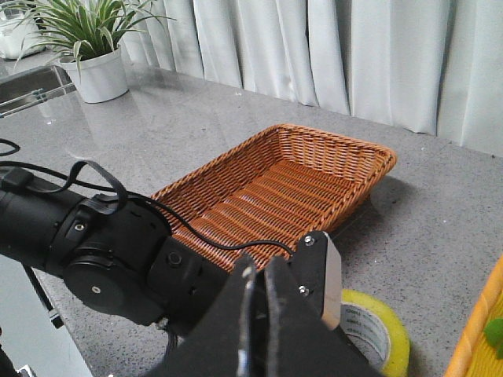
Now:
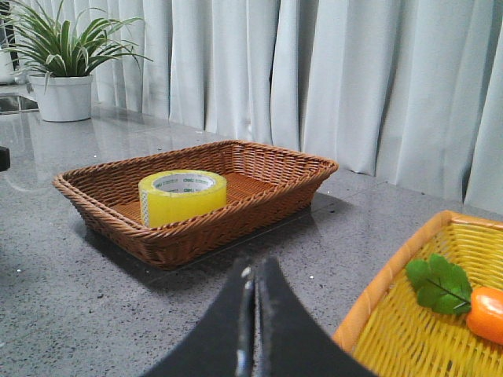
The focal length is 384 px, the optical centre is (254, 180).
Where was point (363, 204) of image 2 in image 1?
[427, 185]
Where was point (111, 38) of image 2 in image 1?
[128, 2]
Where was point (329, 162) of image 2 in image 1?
[387, 154]
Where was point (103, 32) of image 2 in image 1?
[119, 1]
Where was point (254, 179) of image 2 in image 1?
[306, 167]
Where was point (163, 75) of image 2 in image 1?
[189, 33]
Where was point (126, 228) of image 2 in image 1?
hidden
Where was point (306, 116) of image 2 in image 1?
[352, 73]
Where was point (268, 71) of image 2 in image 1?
[303, 25]
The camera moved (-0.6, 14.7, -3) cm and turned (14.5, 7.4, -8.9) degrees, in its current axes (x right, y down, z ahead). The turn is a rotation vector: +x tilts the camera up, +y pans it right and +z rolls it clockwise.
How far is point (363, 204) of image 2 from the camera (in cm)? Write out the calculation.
In image 1: (427, 185)
Lens distortion: small
Corrected for the turn = (427, 185) rotated by (-14.5, -7.4, 8.9) degrees = (366, 305)
Disparity in y = 305 - 204 = 101 px
Pixels from centre = 305 - 180 = 125 px
Depth = (focal length · move down - pixels from centre · move ahead) / disparity = (384 · 14.7 - 125 · (-3)) / 101 = (5644.8 - (-375)) / 101 = 6019.8 / 101 = 59.6 cm
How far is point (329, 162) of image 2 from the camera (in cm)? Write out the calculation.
In image 1: (387, 154)
Lens distortion: small
Corrected for the turn = (387, 154) rotated by (-14.5, -7.4, 8.9) degrees = (331, 268)
Disparity in y = 268 - 162 = 106 px
Pixels from centre = 268 - 180 = 88 px
Depth = (focal length · move down - pixels from centre · move ahead) / disparity = (384 · 14.7 - 88 · (-3)) / 106 = (5644.8 - (-264)) / 106 = 5908.8 / 106 = 55.7 cm
